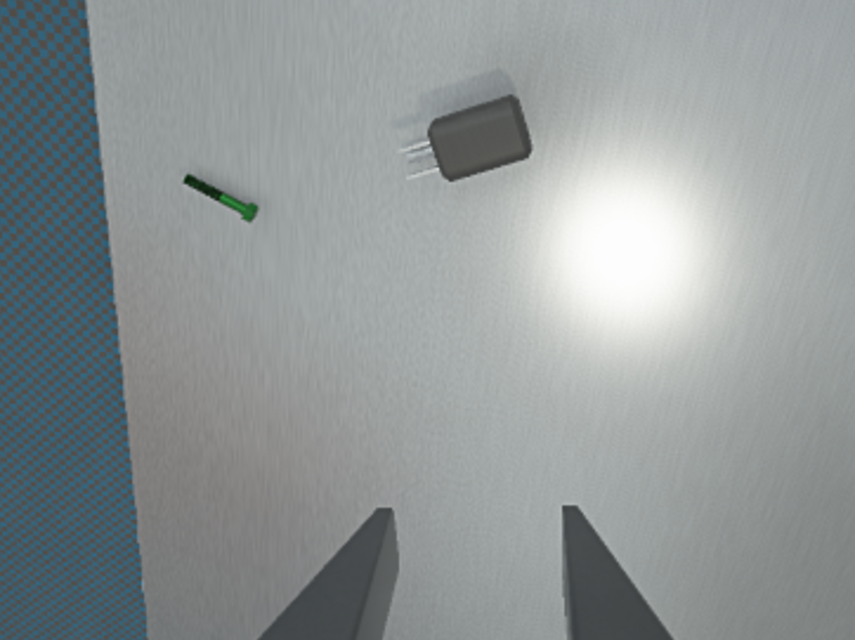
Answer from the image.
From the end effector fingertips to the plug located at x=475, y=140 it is 23 cm.
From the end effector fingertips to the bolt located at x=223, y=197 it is 29 cm.
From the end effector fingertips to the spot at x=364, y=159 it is 27 cm.
